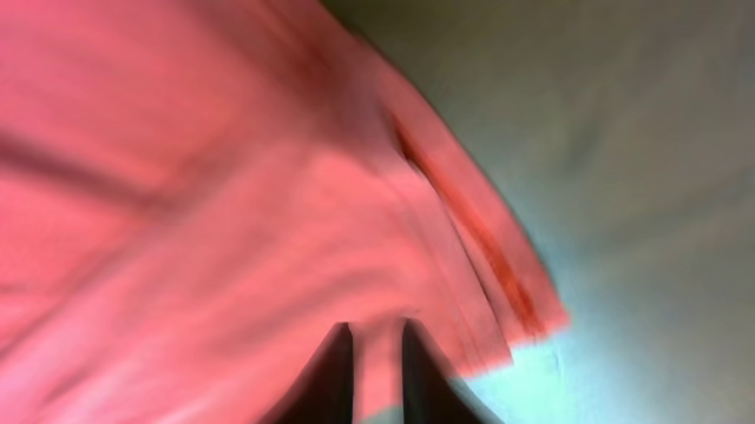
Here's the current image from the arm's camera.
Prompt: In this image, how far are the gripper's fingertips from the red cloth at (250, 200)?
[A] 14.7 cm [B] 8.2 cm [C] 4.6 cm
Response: B

